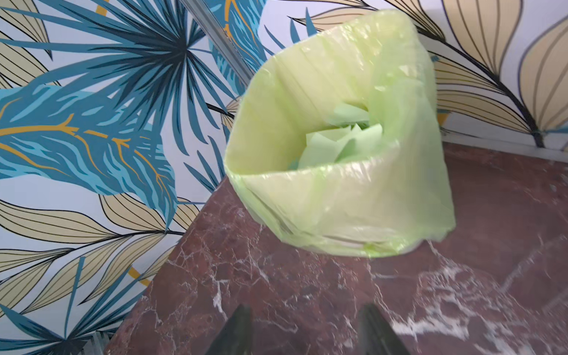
1. From the camera, how far is point x=165, y=182?
about 68.4 cm
2. Estimate how far point x=150, y=181 lies from point x=116, y=173 in the physical scene.
about 7.5 cm
3. How far from the camera would you say point x=560, y=34 is?
about 25.4 cm
